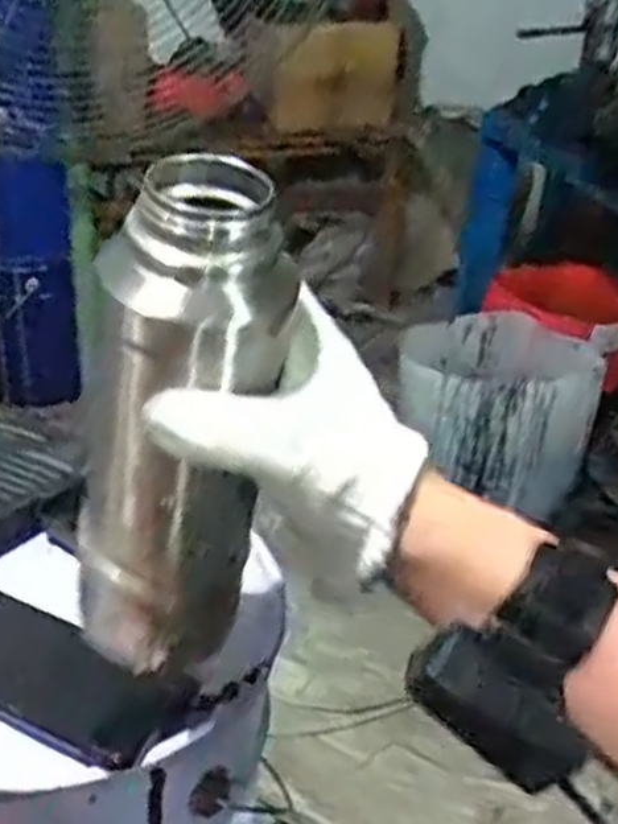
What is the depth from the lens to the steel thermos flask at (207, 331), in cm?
45.2
